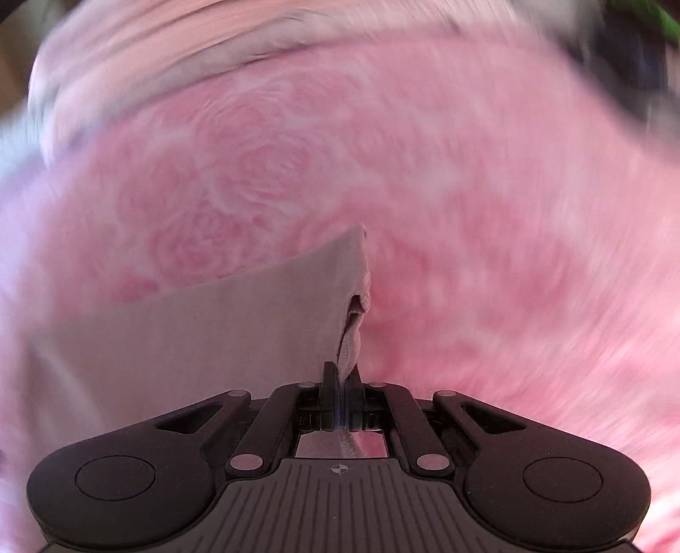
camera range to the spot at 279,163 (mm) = 294
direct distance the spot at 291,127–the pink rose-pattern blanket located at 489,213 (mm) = 236
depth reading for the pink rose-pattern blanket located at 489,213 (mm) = 226
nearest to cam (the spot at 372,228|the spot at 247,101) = spot at 372,228
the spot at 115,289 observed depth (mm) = 248
